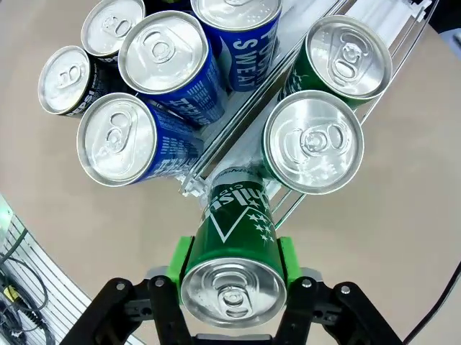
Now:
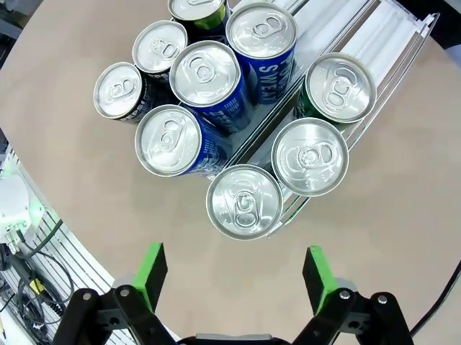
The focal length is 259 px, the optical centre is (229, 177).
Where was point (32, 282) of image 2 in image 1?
[6, 289]
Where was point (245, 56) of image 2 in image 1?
[215, 27]
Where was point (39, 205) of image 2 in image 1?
[7, 208]
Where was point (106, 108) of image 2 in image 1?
[51, 101]
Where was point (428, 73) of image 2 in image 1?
[425, 60]
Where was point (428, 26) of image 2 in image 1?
[424, 10]
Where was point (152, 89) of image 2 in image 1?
[104, 76]
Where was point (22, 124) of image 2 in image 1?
out of view
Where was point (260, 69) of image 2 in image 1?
[234, 45]
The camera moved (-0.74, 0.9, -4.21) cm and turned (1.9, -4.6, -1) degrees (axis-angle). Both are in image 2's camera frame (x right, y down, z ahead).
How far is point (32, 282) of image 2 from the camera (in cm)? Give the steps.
In image 1: (6, 289)
Lens distortion: too large to triangulate
Depth ≈ 50.6 cm
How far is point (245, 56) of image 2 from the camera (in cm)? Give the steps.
In image 1: (215, 27)
Lens distortion: too large to triangulate
Depth ≈ 16.6 cm
